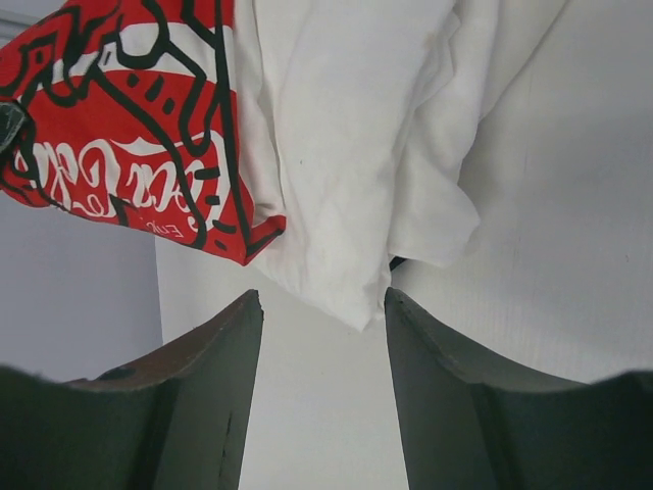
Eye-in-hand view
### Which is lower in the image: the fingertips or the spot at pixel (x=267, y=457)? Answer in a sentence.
In the image, the spot at pixel (x=267, y=457) appears lower than the fingertips.

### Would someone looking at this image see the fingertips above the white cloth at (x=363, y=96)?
No.

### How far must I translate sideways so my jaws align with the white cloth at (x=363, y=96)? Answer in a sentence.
Laterally, the white cloth at (x=363, y=96) lies away from the gripper tips by 20mm to the right.

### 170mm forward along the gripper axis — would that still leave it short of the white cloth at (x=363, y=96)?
no

